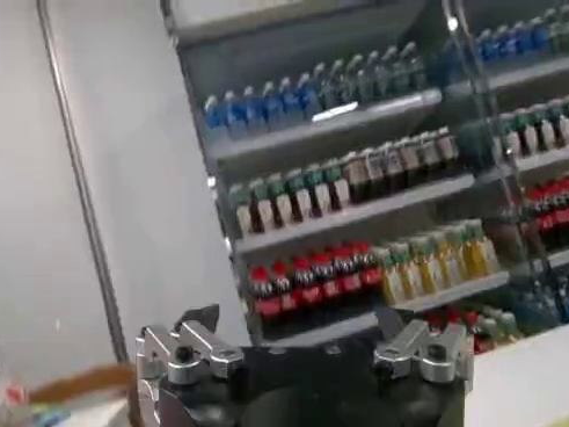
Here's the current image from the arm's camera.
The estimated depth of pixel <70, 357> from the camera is 1.74m.
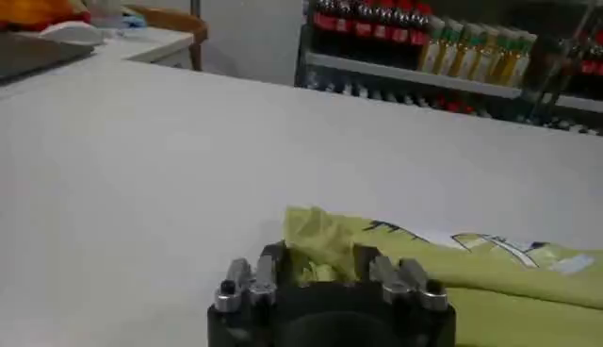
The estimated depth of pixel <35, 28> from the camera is 0.68m.
